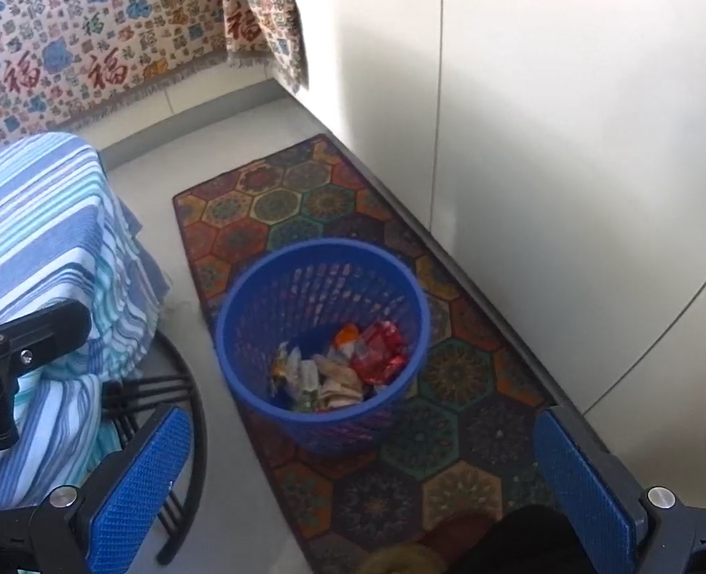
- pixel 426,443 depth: 59.7 centimetres.
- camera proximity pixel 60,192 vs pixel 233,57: Pixel 60,192.
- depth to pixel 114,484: 6.7 centimetres.
